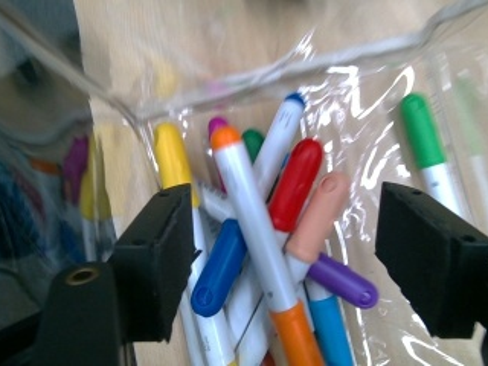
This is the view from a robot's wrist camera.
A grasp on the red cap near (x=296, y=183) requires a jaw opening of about 1.6 cm.
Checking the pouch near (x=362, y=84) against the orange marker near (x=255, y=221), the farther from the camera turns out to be the pouch.
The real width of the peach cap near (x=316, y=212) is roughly 1.4 cm.
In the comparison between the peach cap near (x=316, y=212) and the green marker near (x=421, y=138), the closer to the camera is the peach cap.
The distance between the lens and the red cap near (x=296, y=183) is 16.0 cm.
